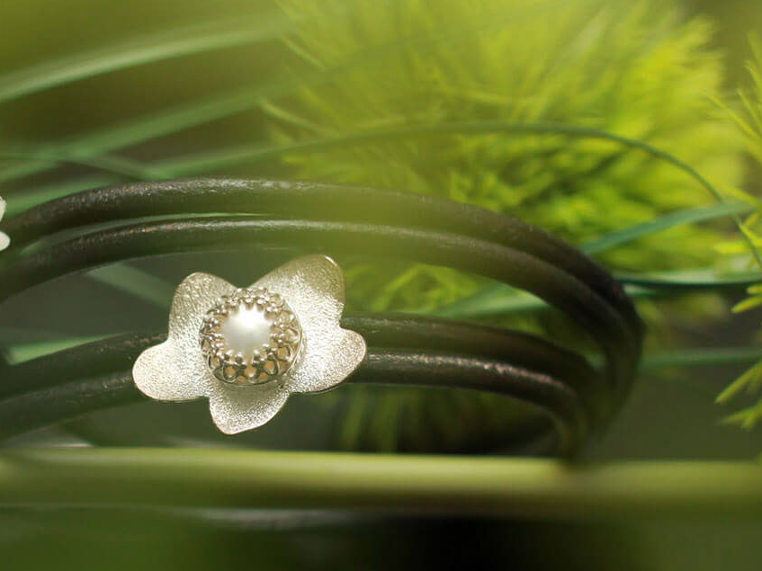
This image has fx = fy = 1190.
| the silver flower-shaped pendant at (254, 343) maximum length | 20 mm |
| the silver flower-shaped pendant at (254, 343) depth value | 107 mm |
| estimated depth of the black leather cord at (305, 231) | 104 mm |
| the flower stem at (389, 482) z-depth | 117 mm |
